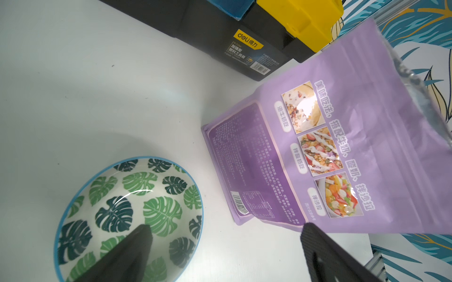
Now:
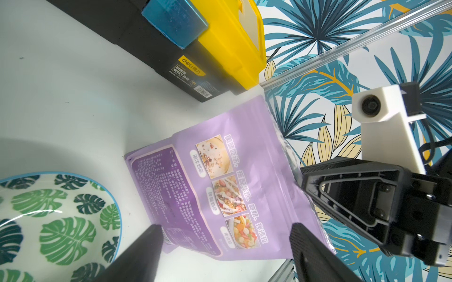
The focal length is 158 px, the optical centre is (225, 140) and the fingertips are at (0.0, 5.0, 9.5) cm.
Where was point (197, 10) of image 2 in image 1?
out of view
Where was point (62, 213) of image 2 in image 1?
[156, 193]
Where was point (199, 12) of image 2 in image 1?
out of view
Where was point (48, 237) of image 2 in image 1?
[148, 213]
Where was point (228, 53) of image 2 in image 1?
[292, 8]
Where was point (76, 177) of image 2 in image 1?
[162, 161]
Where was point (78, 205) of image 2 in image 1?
[166, 186]
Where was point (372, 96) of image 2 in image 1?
out of view
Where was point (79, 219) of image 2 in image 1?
[168, 199]
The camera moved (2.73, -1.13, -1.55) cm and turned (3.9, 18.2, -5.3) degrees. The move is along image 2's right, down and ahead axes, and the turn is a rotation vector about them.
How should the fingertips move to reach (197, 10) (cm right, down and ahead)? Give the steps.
Match in image 1: out of view, so can't triangulate
Estimated depth: about 20.1 cm
Right of the camera: about -3.6 cm
Down from the camera: about -15.5 cm
Offset = (right, down, depth) - fingertips = (-3.6, -15.5, 20.1) - (0.0, 5.0, 9.5) = (-3.6, -20.5, 10.6) cm
Between the fingers? no
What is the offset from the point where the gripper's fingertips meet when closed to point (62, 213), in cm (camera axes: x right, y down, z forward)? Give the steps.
Match in image 1: (156, 193)
Lens distortion: small, but non-square pixels can throw off triangulation
Estimated depth: about 17.3 cm
Right of the camera: about -17.9 cm
Down from the camera: about 7.5 cm
Offset = (right, down, depth) - fingertips = (-17.9, 7.5, 17.3) - (0.0, 5.0, 9.5) = (-17.9, 2.5, 7.8) cm
Between the fingers? no
